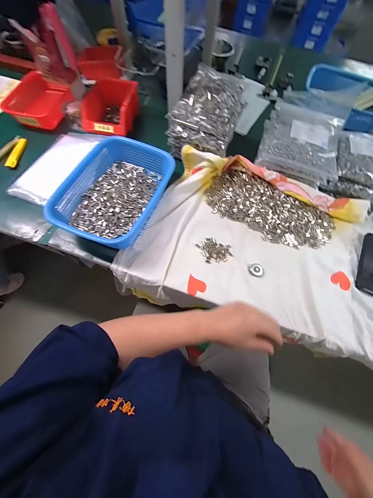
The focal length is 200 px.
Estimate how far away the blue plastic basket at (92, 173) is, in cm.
47.9
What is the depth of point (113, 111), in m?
0.553
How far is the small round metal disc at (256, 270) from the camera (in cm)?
46.0
